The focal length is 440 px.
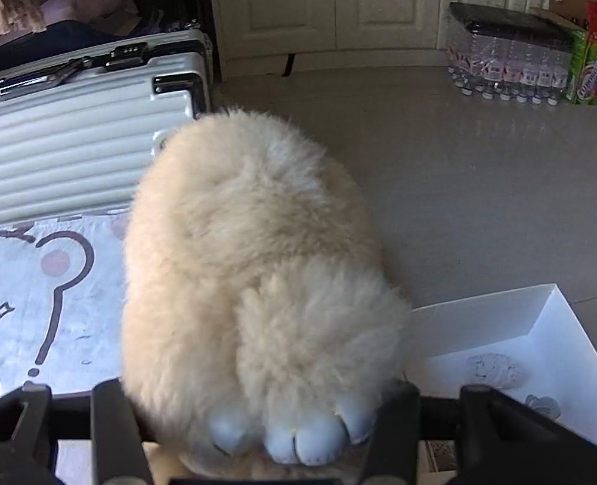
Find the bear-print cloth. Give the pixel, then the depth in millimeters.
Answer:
(23, 308), 455 millimeters

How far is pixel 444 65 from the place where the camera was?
1.360m

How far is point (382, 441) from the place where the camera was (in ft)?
0.228

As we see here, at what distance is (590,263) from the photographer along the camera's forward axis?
2.383 ft

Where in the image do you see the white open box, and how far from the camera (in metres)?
(541,333), 0.567 metres

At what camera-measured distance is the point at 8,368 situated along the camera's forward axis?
39.3 cm

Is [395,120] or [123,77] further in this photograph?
[395,120]

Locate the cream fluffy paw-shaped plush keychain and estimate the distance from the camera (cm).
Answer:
(249,290), 8.8 cm

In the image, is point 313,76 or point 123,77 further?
point 313,76

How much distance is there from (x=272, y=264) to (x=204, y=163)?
1.19 inches

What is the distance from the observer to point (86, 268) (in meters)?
0.501

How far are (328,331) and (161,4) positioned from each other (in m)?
1.165

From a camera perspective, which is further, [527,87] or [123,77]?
[527,87]

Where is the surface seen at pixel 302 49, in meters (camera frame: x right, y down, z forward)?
(0.021, -0.594, 1.285)

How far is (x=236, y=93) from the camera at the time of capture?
124.3 cm

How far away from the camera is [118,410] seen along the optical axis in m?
0.077

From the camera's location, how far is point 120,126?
0.499 meters

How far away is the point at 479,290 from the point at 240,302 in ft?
2.240

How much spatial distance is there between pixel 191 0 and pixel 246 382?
52.30 inches

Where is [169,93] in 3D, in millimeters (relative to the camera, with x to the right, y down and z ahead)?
(-149, -175, 484)
